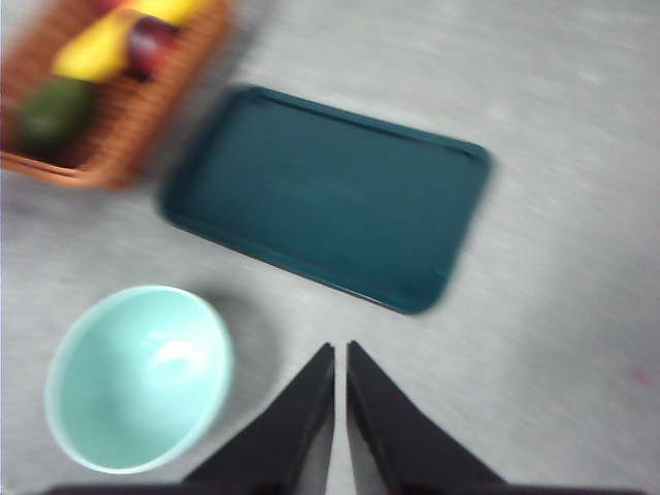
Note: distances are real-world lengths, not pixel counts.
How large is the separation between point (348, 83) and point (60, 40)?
0.31 m

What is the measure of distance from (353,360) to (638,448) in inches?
11.47

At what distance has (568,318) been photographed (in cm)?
34.2

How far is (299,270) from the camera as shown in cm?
37.9

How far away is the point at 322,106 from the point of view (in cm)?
44.8

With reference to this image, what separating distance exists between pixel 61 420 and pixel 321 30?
1.405 ft

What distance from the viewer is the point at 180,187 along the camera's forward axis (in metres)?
0.43

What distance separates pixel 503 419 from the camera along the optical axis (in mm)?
319

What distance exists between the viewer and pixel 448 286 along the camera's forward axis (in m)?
0.36

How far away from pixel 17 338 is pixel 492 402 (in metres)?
0.39

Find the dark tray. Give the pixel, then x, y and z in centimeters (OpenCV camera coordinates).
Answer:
[325, 197], at (-1.1, -4.3, 40.8)

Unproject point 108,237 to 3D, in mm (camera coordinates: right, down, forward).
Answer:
(-209, -8, 425)

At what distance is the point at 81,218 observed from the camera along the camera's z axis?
438 mm

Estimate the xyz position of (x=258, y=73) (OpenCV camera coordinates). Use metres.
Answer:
(-0.083, -0.180, 0.486)

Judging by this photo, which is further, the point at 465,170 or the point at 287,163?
the point at 287,163

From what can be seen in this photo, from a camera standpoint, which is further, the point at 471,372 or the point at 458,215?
the point at 458,215

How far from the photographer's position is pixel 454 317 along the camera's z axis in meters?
0.35

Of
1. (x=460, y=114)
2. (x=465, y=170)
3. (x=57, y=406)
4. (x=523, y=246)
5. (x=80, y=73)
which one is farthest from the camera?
(x=80, y=73)
